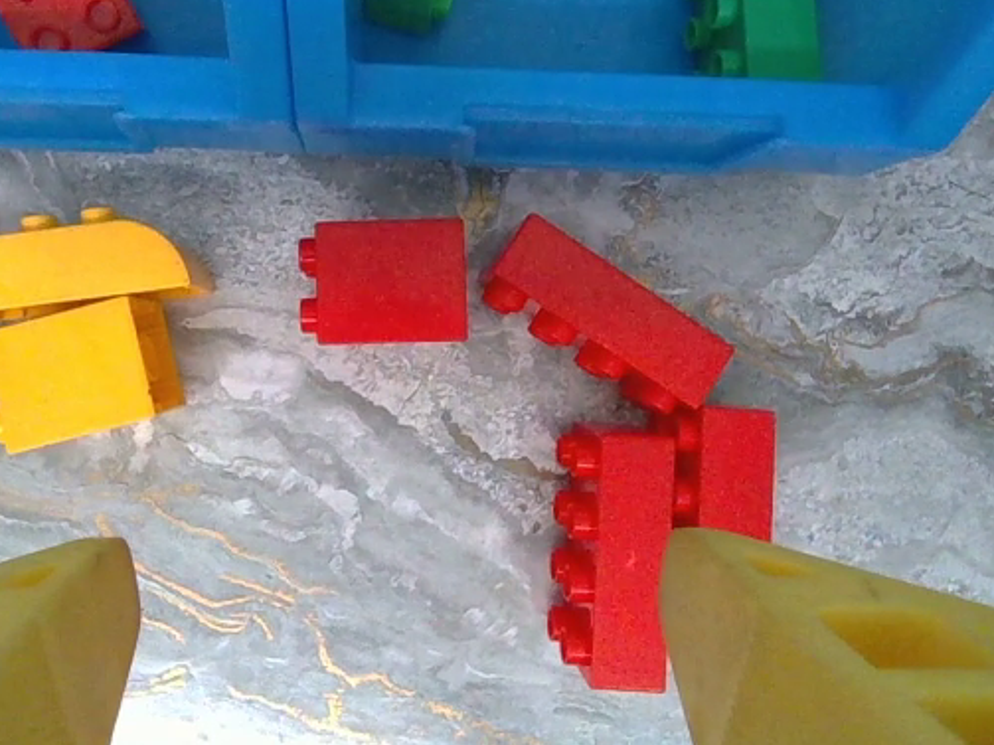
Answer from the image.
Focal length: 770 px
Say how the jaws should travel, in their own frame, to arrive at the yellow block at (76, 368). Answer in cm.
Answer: 8.0 cm left, 3.1 cm down, 9.7 cm forward
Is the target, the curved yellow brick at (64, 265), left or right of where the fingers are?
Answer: left
